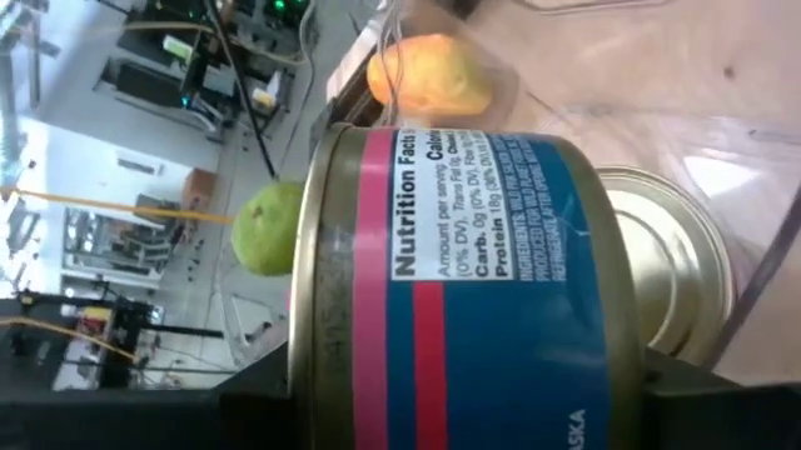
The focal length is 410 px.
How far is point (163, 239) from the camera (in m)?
3.704
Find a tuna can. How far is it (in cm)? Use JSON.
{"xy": [466, 349], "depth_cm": 5.3}
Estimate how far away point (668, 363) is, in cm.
6.4
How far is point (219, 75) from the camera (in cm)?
399.3
